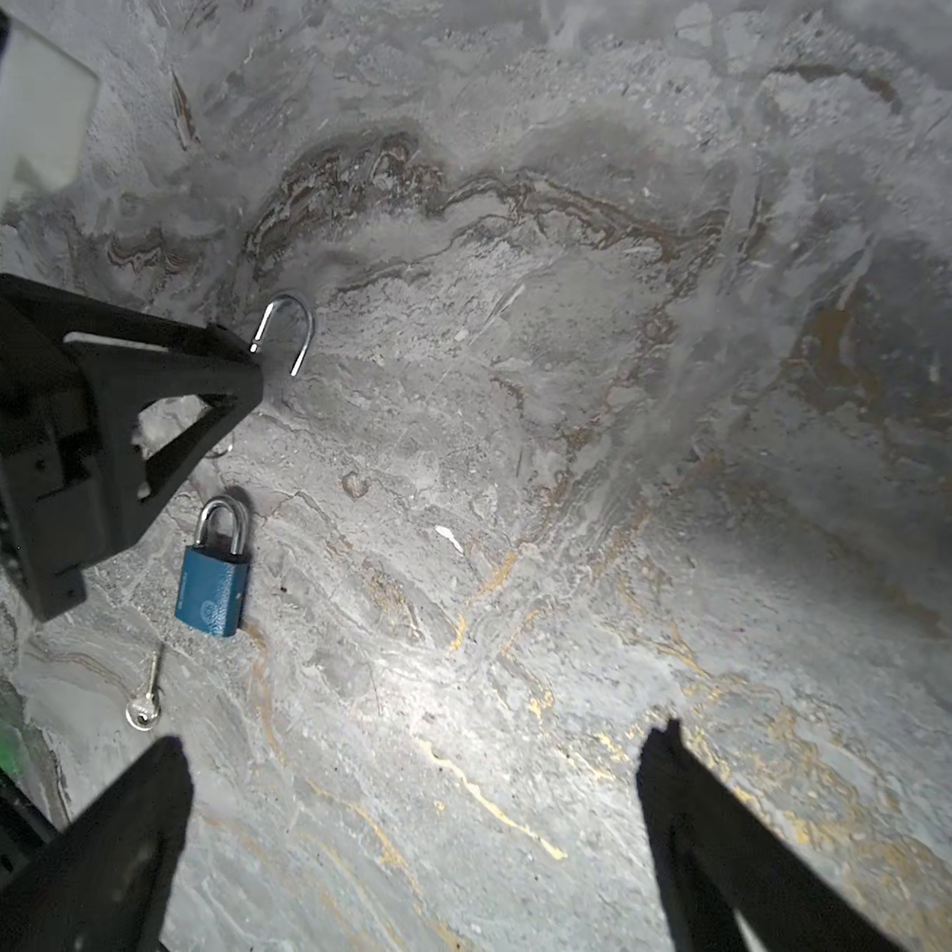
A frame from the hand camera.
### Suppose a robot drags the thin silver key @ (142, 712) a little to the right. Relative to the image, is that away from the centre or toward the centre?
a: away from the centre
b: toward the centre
b

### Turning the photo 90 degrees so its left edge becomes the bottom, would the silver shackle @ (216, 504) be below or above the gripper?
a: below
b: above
a

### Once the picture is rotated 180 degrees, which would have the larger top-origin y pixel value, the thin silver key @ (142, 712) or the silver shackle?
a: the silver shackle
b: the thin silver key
a

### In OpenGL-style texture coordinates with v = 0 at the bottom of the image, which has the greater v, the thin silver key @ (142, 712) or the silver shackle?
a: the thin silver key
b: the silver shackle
b

